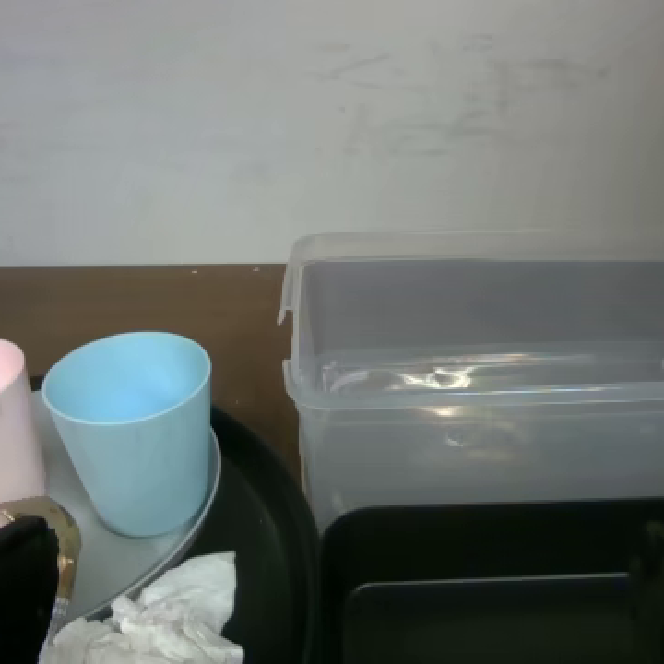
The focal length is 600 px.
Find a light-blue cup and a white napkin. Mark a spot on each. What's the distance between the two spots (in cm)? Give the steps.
Light-blue cup: at (126, 388), depth ≈ 32.0 cm
White napkin: at (163, 628), depth ≈ 23.2 cm
Difference in the image plane ≈ 9.6 cm
Depth difference = 32.0 − 23.2 = 8.8 cm
Total distance = √(difference in the image plane² + depth difference²) = √(9.6² + 8.8²) = 13.0 cm
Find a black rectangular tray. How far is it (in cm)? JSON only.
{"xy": [469, 583], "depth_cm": 28.6}
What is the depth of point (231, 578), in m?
0.264
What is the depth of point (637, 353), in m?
0.448
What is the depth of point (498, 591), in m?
0.282
